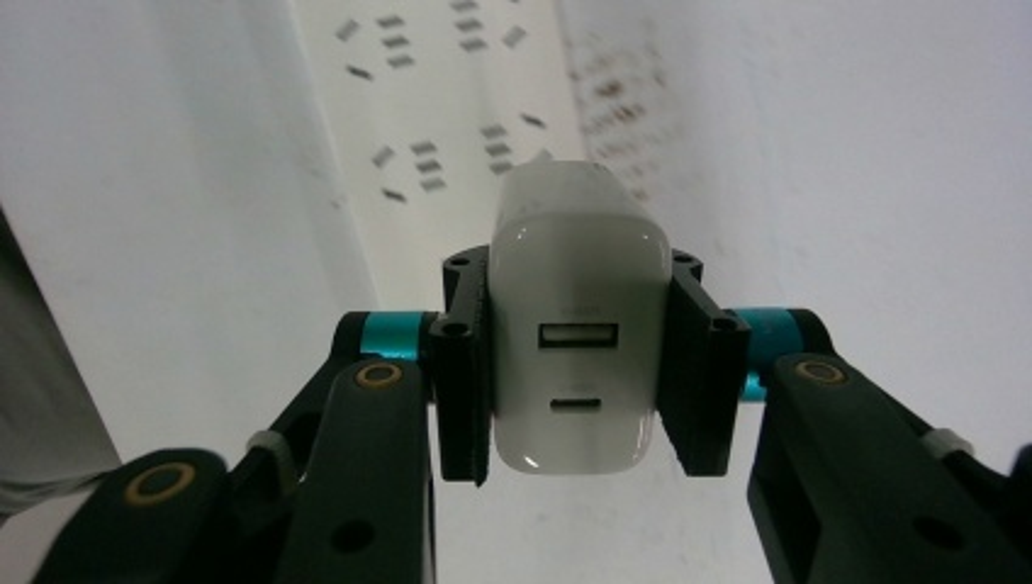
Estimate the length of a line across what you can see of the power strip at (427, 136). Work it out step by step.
Actual span ≈ 8.5 cm
Endpoints: (336, 162), (573, 97)
Apparent span = √((573 - 336)² + (162 - 97)²) = 246 px
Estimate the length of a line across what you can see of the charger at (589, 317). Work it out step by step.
Actual span ≈ 3.0 cm
Endpoints: (492, 317), (663, 317)
Apparent span = 663 - 492 = 171 px
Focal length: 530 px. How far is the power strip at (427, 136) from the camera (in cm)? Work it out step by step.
Distance from the camera = focal length × actual span / apparent span = 530 × 8.5 / 246 = 18.3 cm
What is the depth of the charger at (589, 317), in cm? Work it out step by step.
Distance from the camera = focal length × actual span / apparent span = 530 × 3.0 / 171 = 9.3 cm
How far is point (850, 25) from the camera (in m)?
0.22
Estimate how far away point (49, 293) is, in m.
0.21
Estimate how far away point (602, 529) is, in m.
0.25
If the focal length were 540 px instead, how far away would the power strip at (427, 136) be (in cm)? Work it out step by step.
Distance from the camera = focal length × actual span / apparent span = 540 × 8.5 / 246 = 18.7 cm
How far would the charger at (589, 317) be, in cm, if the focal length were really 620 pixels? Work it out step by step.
Distance from the camera = focal length × actual span / apparent span = 620 × 3.0 / 171 = 10.9 cm
